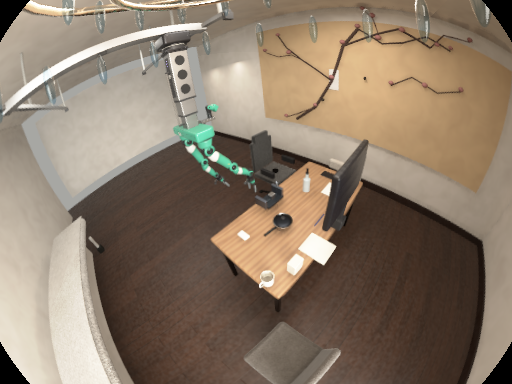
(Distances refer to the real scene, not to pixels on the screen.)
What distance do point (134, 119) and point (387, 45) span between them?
7094mm

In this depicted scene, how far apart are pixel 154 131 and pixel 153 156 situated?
1361 mm

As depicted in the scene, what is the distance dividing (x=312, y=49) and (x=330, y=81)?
634 mm

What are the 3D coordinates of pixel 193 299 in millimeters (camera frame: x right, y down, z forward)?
(-725, 1247, 1729)

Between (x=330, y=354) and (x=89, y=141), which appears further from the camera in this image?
(x=89, y=141)

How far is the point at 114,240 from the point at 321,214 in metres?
3.41

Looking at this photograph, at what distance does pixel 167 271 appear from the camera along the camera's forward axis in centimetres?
203.0

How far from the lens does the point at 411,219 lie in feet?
6.99

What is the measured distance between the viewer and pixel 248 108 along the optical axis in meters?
4.06

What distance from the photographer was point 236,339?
135.7 centimetres

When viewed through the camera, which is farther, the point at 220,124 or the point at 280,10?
the point at 220,124

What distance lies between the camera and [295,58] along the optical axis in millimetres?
2455

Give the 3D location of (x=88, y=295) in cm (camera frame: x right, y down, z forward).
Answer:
(-178.1, 110.1, 106.3)

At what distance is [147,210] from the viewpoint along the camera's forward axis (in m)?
3.05

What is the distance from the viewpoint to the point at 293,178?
2032mm

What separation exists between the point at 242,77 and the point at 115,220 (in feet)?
13.96

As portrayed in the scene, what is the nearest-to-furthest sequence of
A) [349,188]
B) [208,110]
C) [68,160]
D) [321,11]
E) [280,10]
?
[349,188] → [208,110] → [321,11] → [280,10] → [68,160]

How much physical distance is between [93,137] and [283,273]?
6.79 meters

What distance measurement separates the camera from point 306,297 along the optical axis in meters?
1.64

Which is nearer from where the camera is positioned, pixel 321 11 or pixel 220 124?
pixel 321 11

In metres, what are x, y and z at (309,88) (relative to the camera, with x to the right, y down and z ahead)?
(0.930, -1.798, 2.654)

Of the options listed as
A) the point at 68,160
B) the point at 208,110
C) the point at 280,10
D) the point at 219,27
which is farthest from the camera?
the point at 68,160

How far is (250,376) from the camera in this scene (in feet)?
3.38
